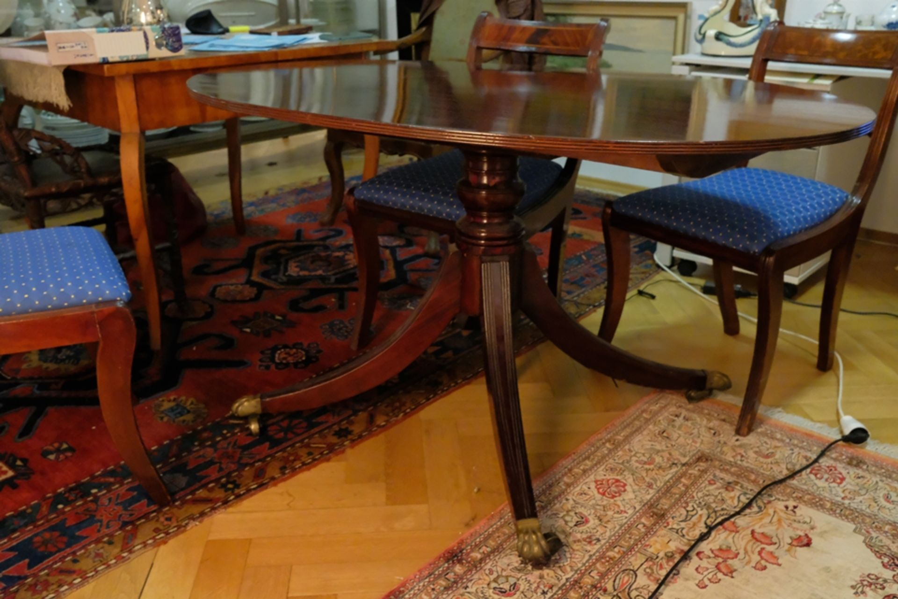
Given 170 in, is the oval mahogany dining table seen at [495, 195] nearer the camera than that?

Yes

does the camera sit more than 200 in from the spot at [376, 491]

No

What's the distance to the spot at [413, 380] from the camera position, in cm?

I'd say 262.4 cm.

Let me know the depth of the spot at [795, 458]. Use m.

Maybe 2.339 m.

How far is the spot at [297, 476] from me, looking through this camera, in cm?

The depth is 227.8 cm.

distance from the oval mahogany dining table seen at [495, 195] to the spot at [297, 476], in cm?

It's about 70.9 cm.

